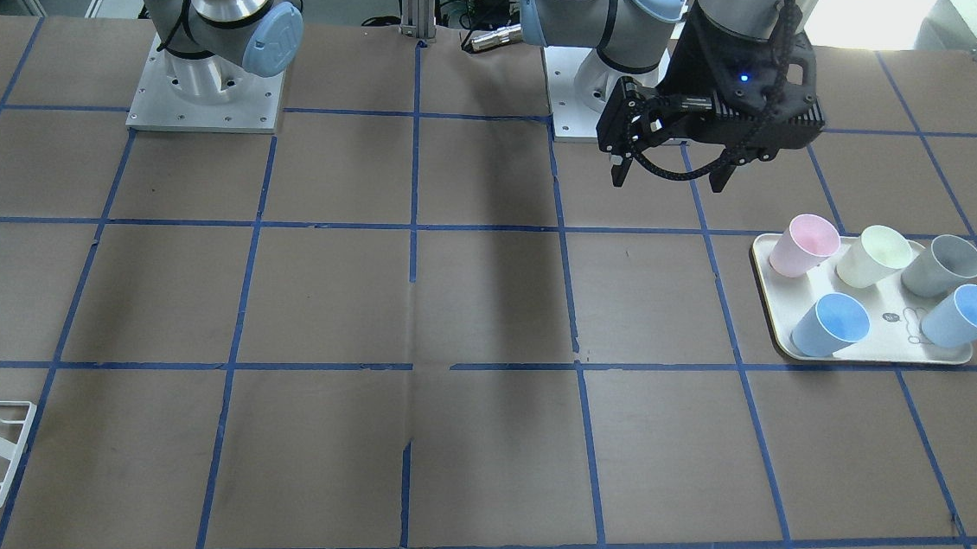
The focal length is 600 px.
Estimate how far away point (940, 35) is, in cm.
247.7
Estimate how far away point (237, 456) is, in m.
0.778
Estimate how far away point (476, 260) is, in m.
0.942
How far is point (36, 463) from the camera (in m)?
0.765
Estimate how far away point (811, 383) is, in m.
0.866
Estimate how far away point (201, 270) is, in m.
0.910
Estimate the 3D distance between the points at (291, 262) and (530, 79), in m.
0.575
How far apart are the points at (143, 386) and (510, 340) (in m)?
0.511
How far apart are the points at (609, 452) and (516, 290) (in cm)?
26.7
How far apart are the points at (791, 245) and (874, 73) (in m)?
0.582
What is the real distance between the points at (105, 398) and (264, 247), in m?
0.301
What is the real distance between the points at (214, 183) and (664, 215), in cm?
74.6
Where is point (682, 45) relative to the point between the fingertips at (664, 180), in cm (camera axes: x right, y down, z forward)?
-2.8, -7.8, -12.0
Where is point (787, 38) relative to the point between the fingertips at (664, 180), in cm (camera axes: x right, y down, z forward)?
3.9, -7.7, -13.7
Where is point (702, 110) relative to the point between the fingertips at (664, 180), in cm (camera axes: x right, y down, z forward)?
-3.3, -1.8, -16.9
